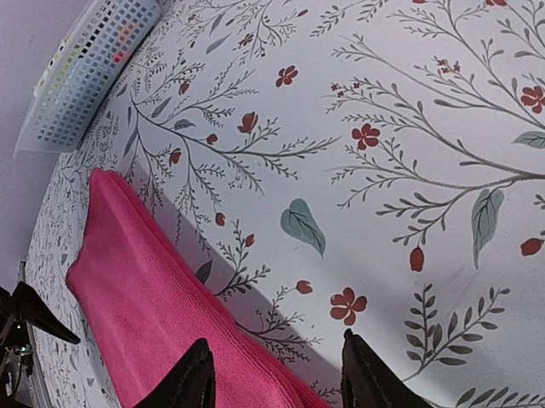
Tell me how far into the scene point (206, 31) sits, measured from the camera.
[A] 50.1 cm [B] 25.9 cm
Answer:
B
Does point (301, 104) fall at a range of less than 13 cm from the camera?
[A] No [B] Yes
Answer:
A
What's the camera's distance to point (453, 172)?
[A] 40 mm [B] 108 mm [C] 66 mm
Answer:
B
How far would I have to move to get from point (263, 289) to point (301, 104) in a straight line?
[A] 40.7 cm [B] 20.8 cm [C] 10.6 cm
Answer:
C
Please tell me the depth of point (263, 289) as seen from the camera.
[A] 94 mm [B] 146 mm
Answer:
B
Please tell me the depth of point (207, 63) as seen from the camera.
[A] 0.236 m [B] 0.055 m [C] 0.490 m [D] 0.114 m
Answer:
A
